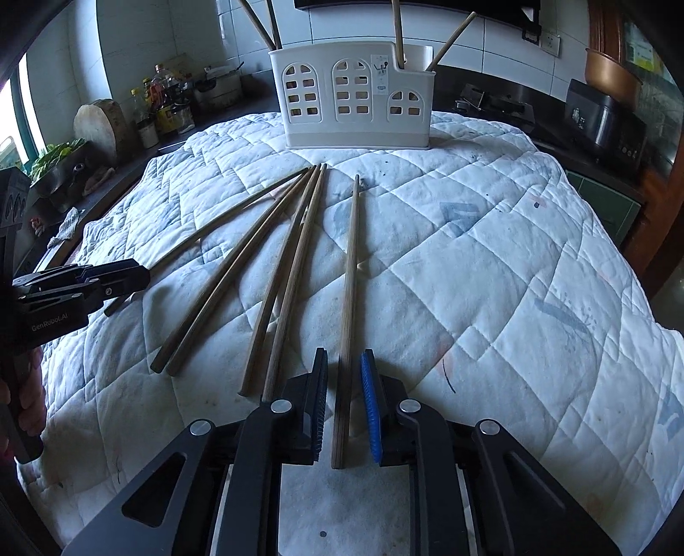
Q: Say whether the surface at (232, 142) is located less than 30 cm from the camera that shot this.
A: nope
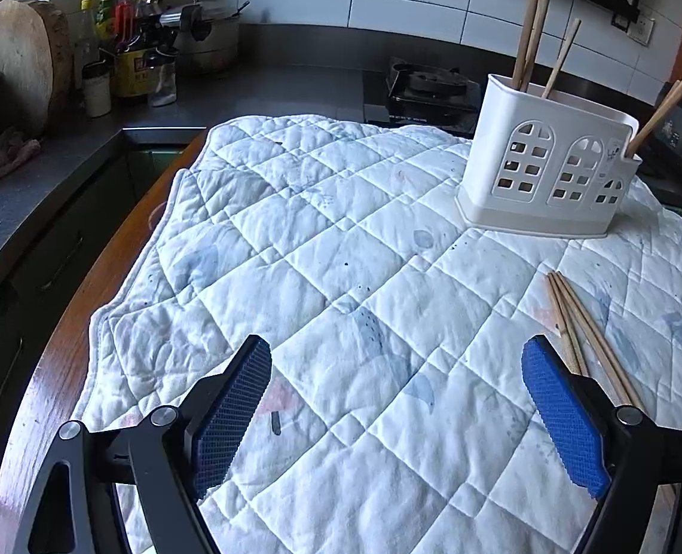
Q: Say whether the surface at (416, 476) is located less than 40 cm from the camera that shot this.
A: yep
